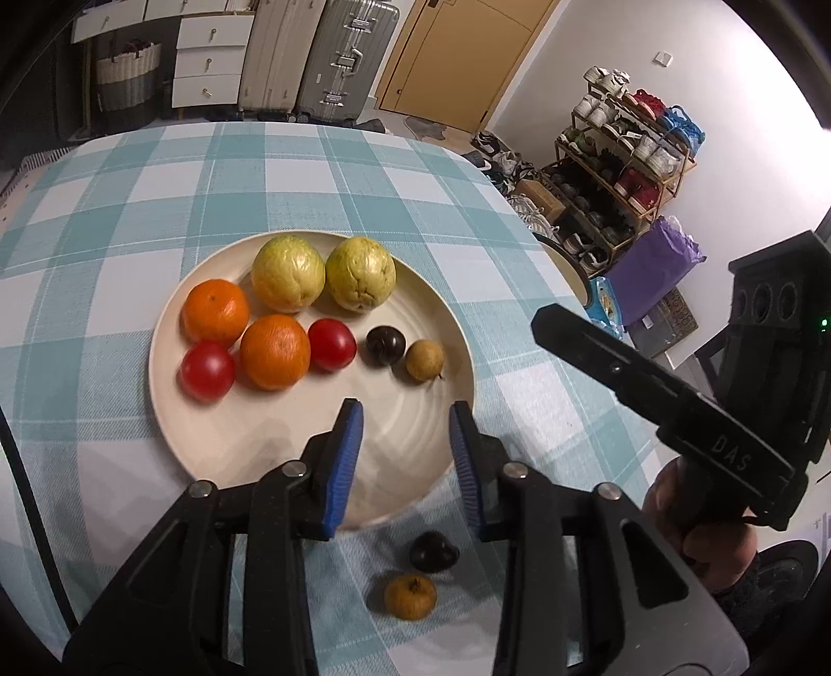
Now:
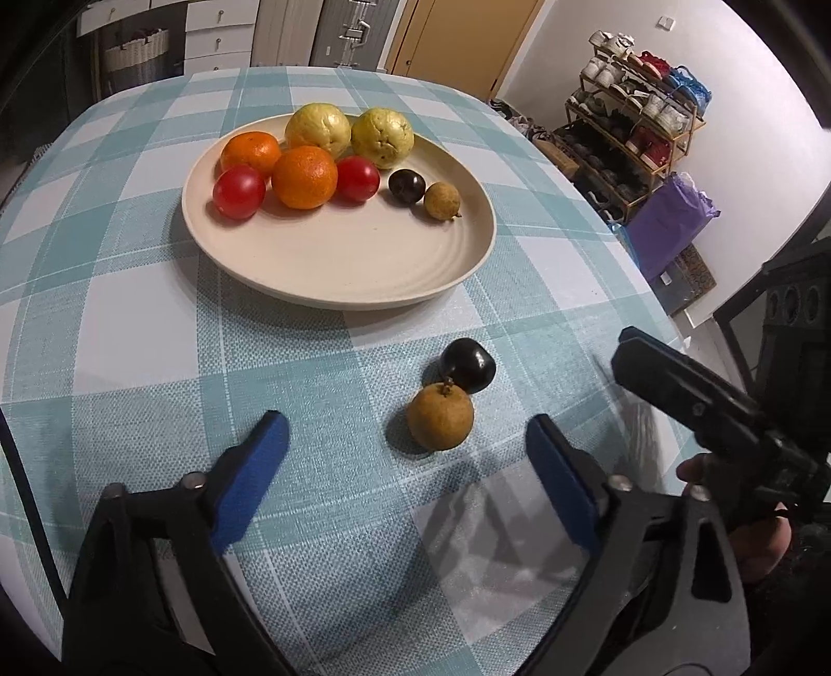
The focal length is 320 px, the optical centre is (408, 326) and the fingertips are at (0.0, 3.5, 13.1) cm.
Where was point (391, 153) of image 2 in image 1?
[369, 303]
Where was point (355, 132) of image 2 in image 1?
[329, 275]
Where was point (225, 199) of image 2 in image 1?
[193, 382]
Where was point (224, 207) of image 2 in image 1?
[192, 390]
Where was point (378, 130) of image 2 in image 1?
[355, 279]
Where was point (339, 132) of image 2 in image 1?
[311, 286]
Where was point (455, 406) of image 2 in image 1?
[421, 601]
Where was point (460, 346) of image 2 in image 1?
[428, 539]
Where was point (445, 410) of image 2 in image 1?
[413, 605]
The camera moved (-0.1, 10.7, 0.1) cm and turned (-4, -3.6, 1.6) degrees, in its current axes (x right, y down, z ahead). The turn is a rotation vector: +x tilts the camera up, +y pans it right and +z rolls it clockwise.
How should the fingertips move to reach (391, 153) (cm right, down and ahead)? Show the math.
In image 1: (369, 303)
Lens distortion: too large to triangulate
Estimated depth ≈ 23.2 cm
Right of the camera ≈ -1.4 cm
Down from the camera ≈ -13.9 cm
Offset = (right, down, depth) − fingertips = (-1.4, -13.9, 23.2) − (0.0, 3.5, 13.1) = (-1.4, -17.4, 10.1) cm
Between the fingers? no
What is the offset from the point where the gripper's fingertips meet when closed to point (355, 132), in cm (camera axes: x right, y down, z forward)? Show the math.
In image 1: (329, 275)
Lens distortion: too large to triangulate
Estimated depth ≈ 22.5 cm
Right of the camera ≈ -4.3 cm
Down from the camera ≈ -15.9 cm
Offset = (right, down, depth) − fingertips = (-4.3, -15.9, 22.5) − (0.0, 3.5, 13.1) = (-4.3, -19.4, 9.4) cm
Between the fingers? no
